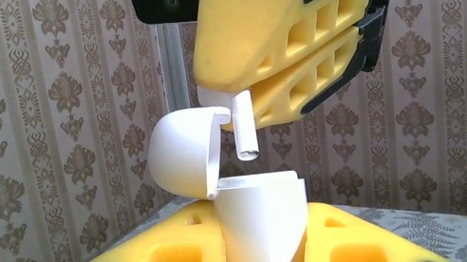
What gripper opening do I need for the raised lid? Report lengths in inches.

0.6 in

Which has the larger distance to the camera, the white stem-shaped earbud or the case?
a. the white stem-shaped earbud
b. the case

a

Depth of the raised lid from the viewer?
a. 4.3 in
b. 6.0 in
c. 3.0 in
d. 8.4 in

c

